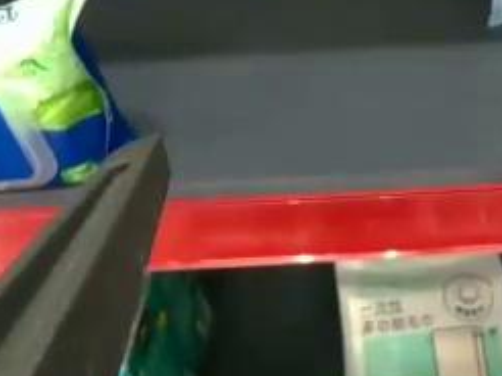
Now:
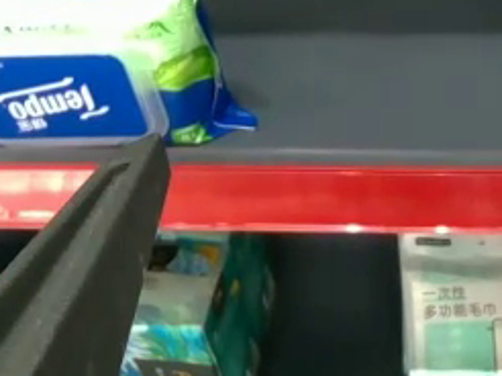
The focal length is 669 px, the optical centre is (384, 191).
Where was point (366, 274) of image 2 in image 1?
[302, 291]
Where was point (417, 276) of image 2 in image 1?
[353, 292]
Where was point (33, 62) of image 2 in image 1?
out of view
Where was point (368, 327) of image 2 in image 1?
[308, 347]
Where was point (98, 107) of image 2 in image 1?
out of view
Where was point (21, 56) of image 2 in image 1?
out of view
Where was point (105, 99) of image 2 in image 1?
out of view
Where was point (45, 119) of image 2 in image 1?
out of view
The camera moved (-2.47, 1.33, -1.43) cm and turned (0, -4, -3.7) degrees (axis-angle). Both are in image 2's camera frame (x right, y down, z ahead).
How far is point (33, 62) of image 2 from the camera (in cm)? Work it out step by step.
In image 1: out of view, so can't triangulate
Depth ≈ 33.7 cm
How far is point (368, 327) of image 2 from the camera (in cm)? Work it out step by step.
In image 1: (308, 347)
Lens distortion: small
With the camera's turn undone = (308, 347) rotated by (0, 4, 3.7) degrees = (345, 342)
Disparity in x = 345 − 368 = -23 px
Pixels from centre = 345 − 384 = -39 px
Depth = (focal length × move right − pixels from centre × move ahead) / disparity = (669 × (-2.47) − (-39) × (-1.43)) / (-23) = (-1652.43 − 55.77) / (-23) = -1708.2 / (-23) = 74.3 cm
